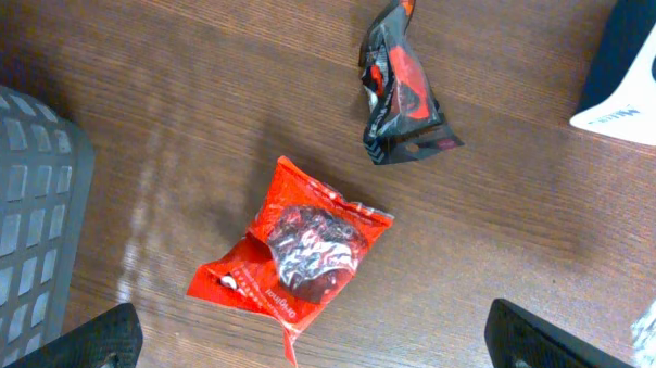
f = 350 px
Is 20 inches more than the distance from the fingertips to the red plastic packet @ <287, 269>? Yes
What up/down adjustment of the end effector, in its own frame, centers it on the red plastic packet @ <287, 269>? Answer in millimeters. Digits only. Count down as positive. 106
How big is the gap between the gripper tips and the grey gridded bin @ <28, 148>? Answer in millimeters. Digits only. 237
